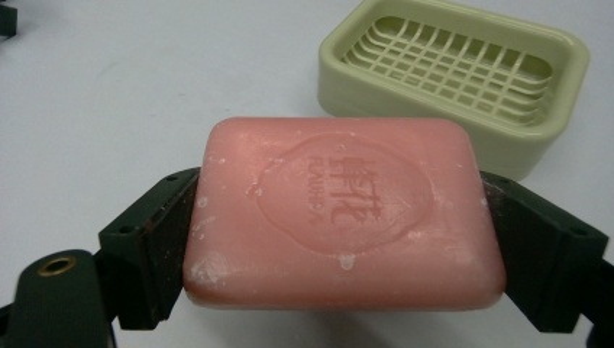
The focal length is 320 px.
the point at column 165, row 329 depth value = 12.9cm
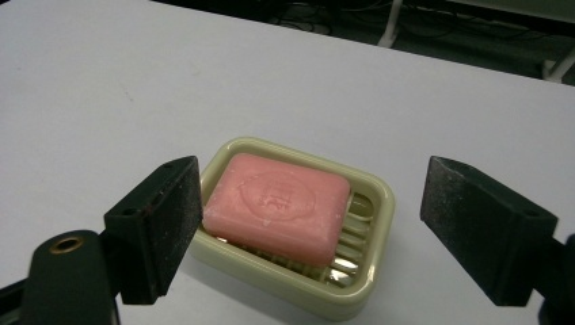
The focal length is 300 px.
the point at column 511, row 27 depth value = 157.7cm
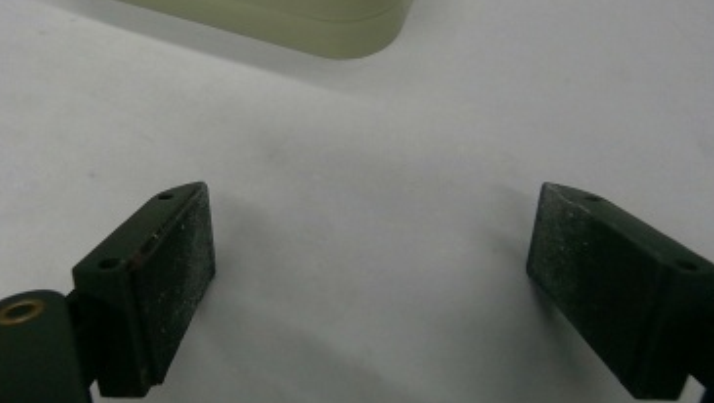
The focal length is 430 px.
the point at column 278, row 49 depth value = 13.3cm
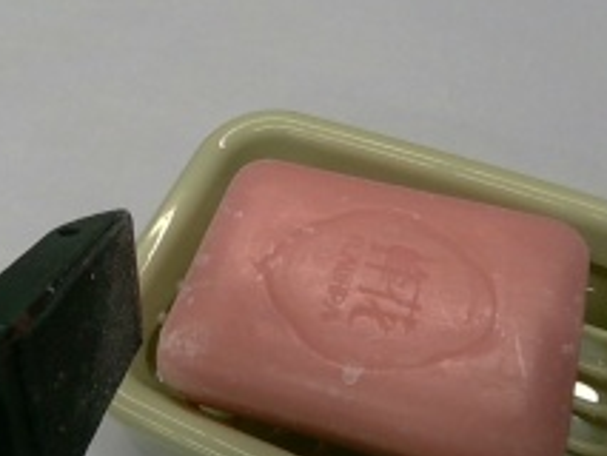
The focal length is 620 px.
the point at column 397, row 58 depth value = 21.2cm
